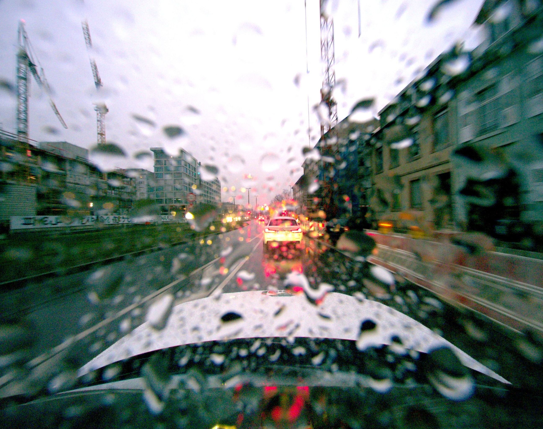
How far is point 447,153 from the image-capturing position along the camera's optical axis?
11.8m

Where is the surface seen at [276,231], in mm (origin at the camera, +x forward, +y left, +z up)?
(8382, -33, -728)

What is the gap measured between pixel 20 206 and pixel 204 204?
40.8 m

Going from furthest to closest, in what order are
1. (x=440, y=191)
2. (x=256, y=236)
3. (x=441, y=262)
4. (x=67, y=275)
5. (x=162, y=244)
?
1. (x=440, y=191)
2. (x=162, y=244)
3. (x=256, y=236)
4. (x=67, y=275)
5. (x=441, y=262)

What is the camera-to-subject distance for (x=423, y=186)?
537 inches

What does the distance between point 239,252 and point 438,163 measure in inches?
511

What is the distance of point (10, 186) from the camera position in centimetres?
3196

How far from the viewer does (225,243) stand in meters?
13.5

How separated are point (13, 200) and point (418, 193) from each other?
5418 centimetres

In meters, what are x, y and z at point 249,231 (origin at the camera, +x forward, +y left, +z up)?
(8.30, 1.05, -0.73)

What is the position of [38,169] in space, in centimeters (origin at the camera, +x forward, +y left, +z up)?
(4030, 4695, 854)

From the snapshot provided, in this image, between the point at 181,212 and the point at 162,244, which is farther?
the point at 181,212

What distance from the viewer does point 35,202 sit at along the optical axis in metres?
33.9

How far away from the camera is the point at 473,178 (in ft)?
34.5

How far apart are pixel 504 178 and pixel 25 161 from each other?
60051 mm

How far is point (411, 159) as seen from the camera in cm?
1465

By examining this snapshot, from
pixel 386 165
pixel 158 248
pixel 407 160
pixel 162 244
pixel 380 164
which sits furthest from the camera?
pixel 380 164

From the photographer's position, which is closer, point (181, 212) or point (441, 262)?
point (441, 262)

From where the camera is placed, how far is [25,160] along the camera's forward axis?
116ft

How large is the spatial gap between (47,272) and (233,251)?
5429 mm

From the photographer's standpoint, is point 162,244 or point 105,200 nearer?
point 162,244

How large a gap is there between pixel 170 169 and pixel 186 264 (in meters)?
5.92

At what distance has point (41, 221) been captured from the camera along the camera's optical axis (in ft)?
113
